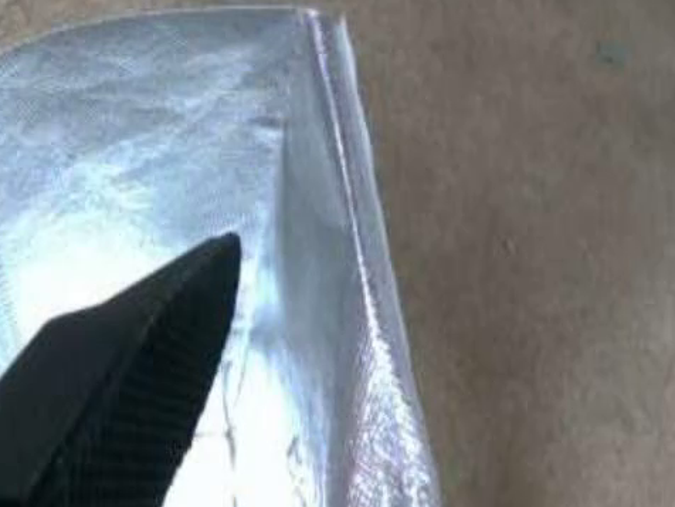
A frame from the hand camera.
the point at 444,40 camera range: 0.639 meters.
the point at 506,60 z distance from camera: 0.648 meters.
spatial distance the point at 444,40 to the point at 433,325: 0.232 meters.
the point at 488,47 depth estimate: 0.649 meters.
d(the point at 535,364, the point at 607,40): 0.325 meters.
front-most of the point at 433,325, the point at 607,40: The point at 433,325.
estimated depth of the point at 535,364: 0.515 meters.
